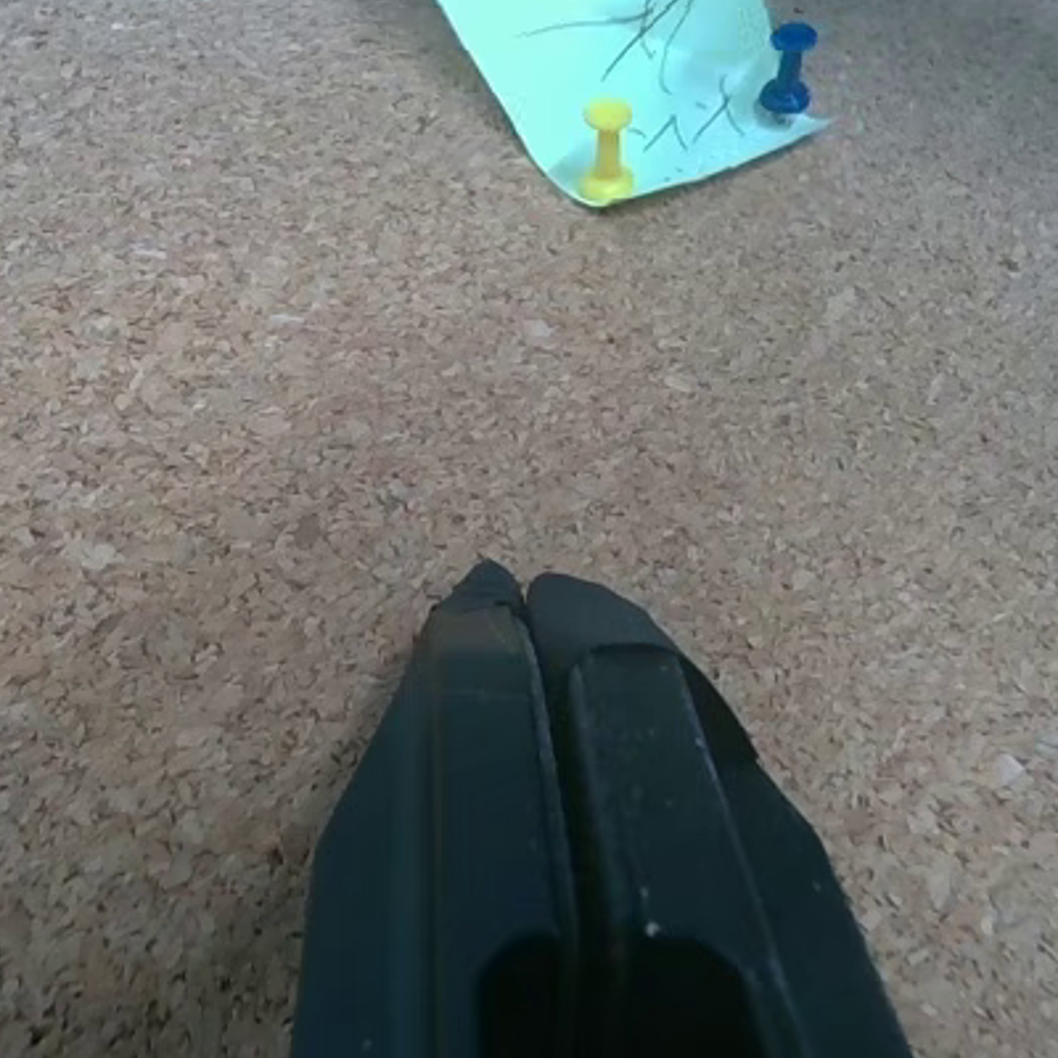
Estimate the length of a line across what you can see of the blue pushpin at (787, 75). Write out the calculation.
Actual span ≈ 1.5 cm
Endpoints: (783, 120), (792, 23)
Apparent span = √((792 - 783)² + (120 - 23)²) = 97 px
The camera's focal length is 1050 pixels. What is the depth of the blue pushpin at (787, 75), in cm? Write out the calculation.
Depth = focal length · actual span / apparent span = 1050 · 1.5 / 97 = 16.2 cm
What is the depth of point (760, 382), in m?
0.134
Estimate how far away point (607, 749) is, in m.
0.069
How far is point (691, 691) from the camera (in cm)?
7.8
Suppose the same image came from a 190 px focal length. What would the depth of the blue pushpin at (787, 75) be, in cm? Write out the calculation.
Depth = focal length · actual span / apparent span = 190 · 1.5 / 97 = 2.9 cm
